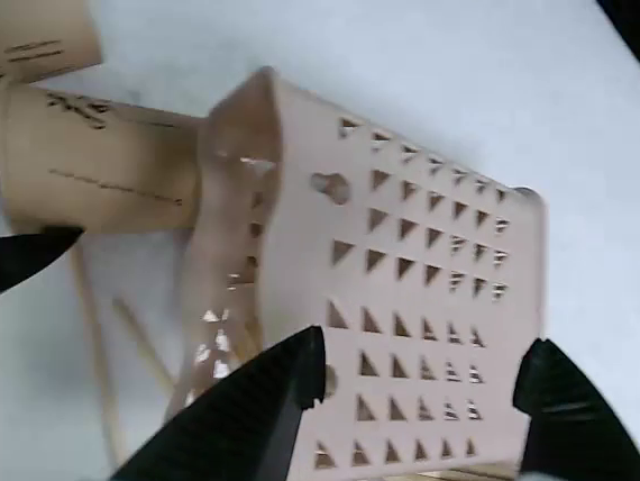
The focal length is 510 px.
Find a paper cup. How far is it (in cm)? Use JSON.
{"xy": [97, 165], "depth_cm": 21.1}
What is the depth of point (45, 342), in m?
0.257
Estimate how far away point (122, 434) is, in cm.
26.0
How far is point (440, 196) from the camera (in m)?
0.234
